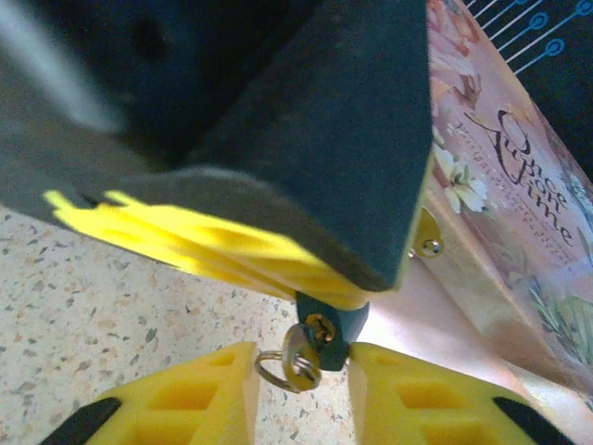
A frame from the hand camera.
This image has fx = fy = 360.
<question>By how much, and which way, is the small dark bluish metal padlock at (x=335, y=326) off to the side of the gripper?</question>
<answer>0.3 inches right.</answer>
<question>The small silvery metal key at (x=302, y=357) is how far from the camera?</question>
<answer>3.2 inches.</answer>
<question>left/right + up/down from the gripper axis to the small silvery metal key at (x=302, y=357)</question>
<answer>0.0 inches left, 0.4 inches up.</answer>
